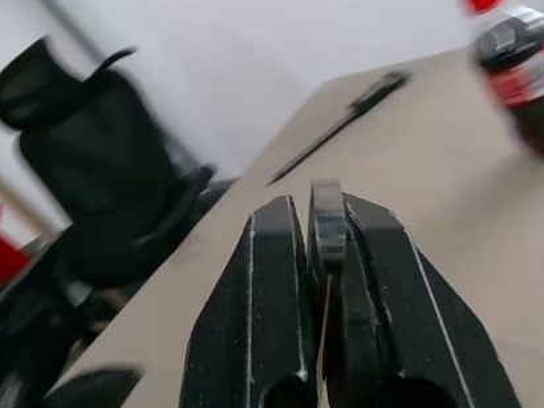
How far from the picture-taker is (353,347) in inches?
2.49

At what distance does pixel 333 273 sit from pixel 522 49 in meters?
0.363

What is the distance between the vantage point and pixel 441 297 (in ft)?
0.223

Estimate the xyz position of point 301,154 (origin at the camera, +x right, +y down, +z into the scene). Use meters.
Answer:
(0.042, -0.071, 0.738)

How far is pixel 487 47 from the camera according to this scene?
1.258ft

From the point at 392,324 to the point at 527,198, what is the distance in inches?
15.44

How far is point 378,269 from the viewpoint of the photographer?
0.070 m

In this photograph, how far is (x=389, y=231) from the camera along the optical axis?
0.078 metres

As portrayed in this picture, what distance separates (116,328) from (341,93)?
0.480 m

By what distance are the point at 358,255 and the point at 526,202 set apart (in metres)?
0.381

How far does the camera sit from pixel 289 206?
0.090m

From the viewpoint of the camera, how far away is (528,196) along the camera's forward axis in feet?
1.345

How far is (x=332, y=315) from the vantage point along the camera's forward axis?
0.071 meters

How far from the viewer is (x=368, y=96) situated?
0.709 metres

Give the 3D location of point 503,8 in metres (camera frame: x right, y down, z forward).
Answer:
(0.169, -0.142, 0.372)

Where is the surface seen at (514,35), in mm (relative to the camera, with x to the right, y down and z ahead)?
(174, -121, 370)
